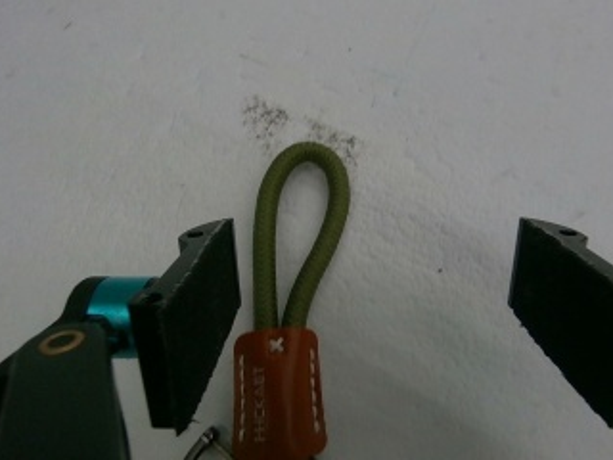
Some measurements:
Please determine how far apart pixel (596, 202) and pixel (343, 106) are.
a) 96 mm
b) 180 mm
a

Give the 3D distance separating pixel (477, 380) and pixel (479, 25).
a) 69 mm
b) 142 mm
b

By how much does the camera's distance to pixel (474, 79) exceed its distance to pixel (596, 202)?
25 mm.

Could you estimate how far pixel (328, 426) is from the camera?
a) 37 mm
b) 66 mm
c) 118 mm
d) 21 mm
c

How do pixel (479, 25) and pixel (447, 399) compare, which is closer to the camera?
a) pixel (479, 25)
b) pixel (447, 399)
b

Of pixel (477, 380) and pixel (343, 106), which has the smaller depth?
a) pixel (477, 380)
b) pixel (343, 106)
a

